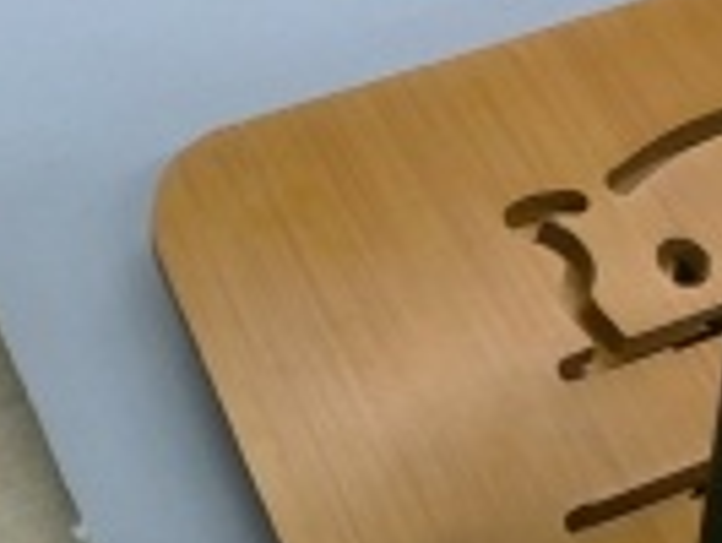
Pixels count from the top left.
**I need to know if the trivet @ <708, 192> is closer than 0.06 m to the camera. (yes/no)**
no

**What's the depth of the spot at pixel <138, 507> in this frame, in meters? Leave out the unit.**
0.130

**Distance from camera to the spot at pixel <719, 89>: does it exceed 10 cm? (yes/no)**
yes

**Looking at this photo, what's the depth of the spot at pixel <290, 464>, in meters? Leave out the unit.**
0.126

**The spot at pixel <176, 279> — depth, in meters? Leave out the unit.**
0.135

